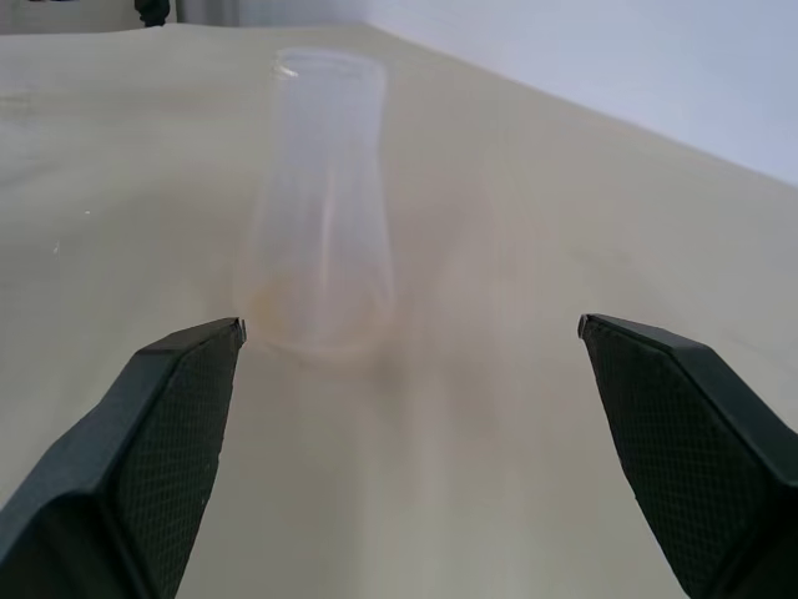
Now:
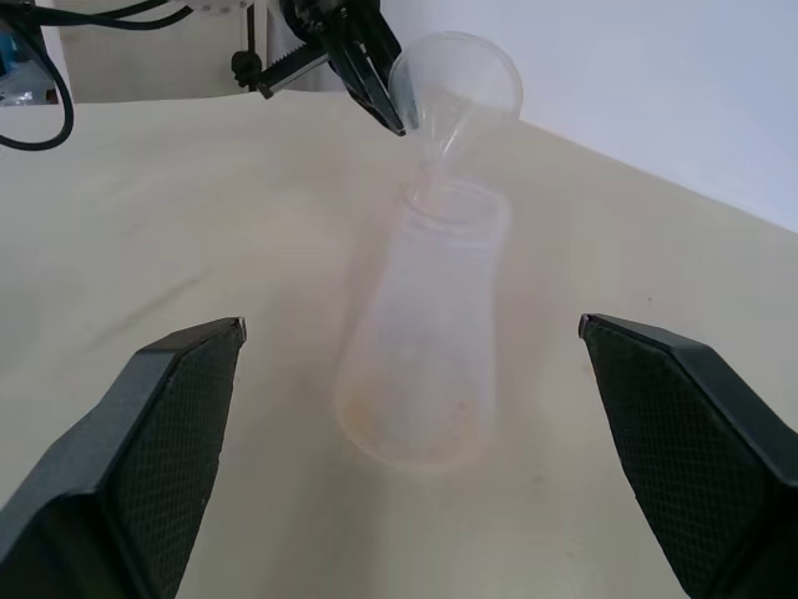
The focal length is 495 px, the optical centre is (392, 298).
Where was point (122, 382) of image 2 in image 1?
on the gripper
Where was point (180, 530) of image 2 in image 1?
on the gripper
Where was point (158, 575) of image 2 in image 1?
on the gripper
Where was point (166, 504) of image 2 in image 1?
on the gripper
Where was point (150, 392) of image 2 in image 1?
on the gripper
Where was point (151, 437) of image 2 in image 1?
on the gripper
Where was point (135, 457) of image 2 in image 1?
on the gripper
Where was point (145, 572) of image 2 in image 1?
on the gripper
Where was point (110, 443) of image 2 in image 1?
on the gripper
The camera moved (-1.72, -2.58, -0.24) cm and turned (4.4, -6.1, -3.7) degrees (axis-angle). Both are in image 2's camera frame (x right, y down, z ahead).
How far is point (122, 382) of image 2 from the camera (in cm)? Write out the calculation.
Same point in image 1: it moves with the camera, so can't triangulate
Estimated depth ≈ 6.8 cm
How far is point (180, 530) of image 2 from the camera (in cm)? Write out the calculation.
Same point in image 1: it moves with the camera, so can't triangulate
Estimated depth ≈ 7.0 cm
